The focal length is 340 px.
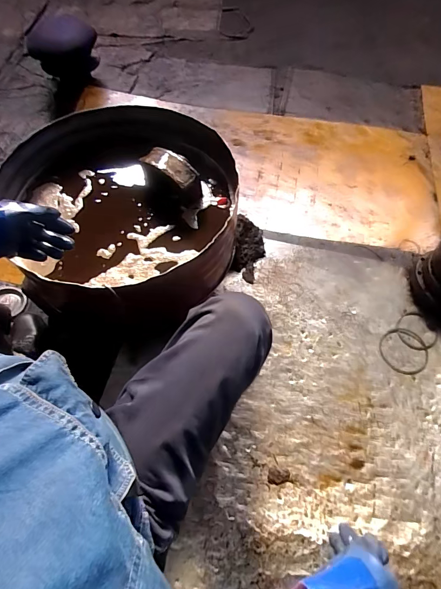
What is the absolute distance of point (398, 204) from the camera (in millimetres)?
1330

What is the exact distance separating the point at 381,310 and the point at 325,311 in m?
0.180

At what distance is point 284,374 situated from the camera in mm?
988

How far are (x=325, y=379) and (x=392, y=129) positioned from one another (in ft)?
4.098

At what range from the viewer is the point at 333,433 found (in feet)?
3.036

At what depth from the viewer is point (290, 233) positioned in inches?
48.32

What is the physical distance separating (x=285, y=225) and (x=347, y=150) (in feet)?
1.889

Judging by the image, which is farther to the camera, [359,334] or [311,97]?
[311,97]

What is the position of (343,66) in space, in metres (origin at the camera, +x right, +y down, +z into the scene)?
(0.672, -1.241, 1.881)

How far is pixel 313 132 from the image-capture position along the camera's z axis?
154.5cm

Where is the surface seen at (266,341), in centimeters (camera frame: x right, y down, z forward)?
(6.9, 7.2, 51.8)

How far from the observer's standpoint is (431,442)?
0.899 meters

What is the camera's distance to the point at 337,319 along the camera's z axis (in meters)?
1.052

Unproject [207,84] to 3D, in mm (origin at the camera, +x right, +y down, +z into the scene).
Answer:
(-72, -1164, 1894)

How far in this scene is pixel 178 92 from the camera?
1.834 m

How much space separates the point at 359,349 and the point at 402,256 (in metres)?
0.379

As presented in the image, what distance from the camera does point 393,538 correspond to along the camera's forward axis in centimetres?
80.5

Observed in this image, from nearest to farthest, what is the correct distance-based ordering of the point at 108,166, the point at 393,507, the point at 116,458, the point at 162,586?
the point at 162,586 → the point at 116,458 → the point at 393,507 → the point at 108,166

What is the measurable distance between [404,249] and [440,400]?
0.521m

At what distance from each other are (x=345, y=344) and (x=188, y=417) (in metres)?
0.707

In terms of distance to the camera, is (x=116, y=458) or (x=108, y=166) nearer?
(x=116, y=458)

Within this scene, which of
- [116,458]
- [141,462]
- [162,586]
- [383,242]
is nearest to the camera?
[162,586]
